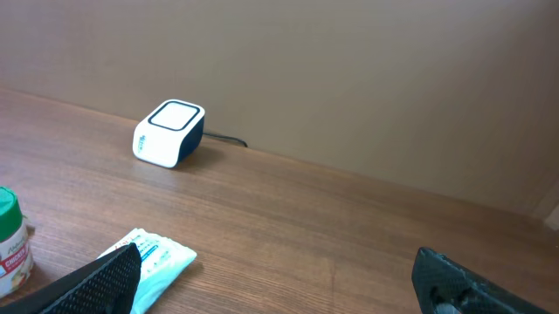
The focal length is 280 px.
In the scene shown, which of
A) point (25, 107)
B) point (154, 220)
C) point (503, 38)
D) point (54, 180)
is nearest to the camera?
point (154, 220)

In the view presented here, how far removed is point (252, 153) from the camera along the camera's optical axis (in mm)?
625

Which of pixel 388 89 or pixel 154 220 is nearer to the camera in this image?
pixel 154 220

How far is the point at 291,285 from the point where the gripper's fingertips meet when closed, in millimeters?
259

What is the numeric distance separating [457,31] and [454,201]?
0.350m

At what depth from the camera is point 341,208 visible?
500 mm

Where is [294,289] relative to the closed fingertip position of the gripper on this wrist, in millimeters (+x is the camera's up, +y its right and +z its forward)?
(-117, 21, 227)

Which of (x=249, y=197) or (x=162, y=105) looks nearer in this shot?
(x=249, y=197)

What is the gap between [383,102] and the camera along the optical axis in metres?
0.571

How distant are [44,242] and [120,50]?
44.5 cm

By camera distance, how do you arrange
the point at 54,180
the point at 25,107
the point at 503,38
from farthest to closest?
the point at 25,107 → the point at 503,38 → the point at 54,180

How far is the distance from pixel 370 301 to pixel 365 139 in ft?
1.168

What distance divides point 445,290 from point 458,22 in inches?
22.36

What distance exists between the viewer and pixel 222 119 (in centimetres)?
63.7

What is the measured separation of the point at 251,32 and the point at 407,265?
484mm

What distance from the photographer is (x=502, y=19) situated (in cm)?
48.4

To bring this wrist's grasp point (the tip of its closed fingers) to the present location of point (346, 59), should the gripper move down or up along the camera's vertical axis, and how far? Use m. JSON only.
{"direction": "up", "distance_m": 0.221}

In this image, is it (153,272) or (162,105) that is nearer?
(153,272)

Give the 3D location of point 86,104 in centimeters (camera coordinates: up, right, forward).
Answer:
(12.3, -45.5, 67.0)

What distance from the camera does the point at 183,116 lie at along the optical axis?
533 mm

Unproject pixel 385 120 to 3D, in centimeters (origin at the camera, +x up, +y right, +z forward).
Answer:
(7.3, 22.5, 58.5)

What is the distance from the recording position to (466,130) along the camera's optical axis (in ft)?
1.867

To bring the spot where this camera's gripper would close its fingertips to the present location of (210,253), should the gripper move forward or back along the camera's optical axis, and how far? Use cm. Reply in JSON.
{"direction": "forward", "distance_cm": 25.0}

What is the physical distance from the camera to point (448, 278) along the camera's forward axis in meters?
0.076

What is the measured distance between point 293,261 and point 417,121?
15.68 inches

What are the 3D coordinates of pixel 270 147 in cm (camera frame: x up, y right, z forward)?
(1.8, -1.5, 64.9)

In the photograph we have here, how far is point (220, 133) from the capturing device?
25.70 inches
